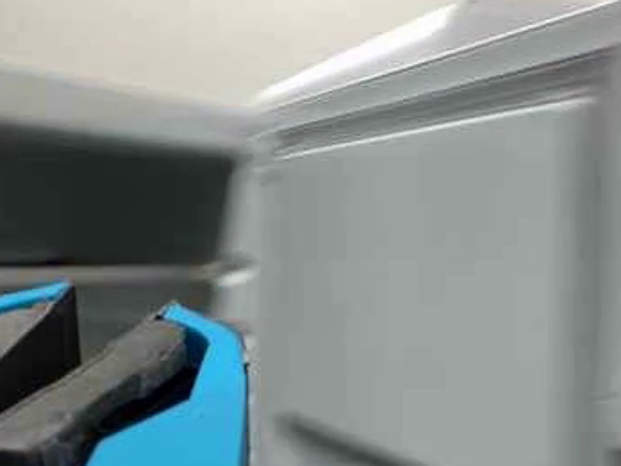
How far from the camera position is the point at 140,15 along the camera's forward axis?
108.9cm

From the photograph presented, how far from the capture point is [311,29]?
1.178 m

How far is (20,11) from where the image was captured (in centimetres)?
103.3

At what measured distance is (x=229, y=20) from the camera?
1134mm

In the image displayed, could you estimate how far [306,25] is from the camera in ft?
3.858

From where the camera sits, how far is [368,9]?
121.3 cm

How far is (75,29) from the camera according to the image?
1058 mm

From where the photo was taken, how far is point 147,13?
1.092 meters
